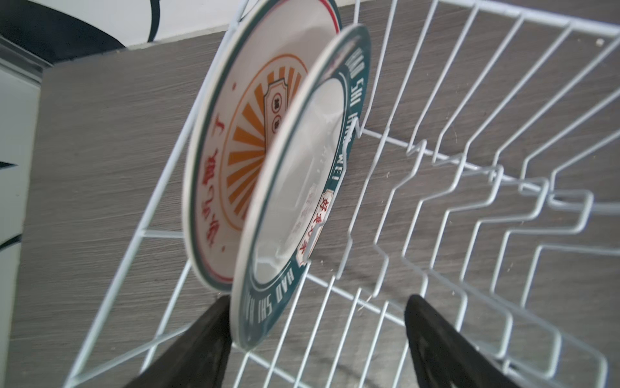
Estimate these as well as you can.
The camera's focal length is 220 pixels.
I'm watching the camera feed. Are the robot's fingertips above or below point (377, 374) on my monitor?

Above

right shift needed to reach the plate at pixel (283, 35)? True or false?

False

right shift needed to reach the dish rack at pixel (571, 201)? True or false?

True

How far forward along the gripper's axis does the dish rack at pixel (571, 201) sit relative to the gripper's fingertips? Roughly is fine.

5 inches

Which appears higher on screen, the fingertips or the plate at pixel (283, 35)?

The plate at pixel (283, 35)

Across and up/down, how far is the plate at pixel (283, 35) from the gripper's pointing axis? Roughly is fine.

Left: 1 inch, up: 4 inches

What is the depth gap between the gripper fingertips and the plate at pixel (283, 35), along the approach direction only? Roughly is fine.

2 inches

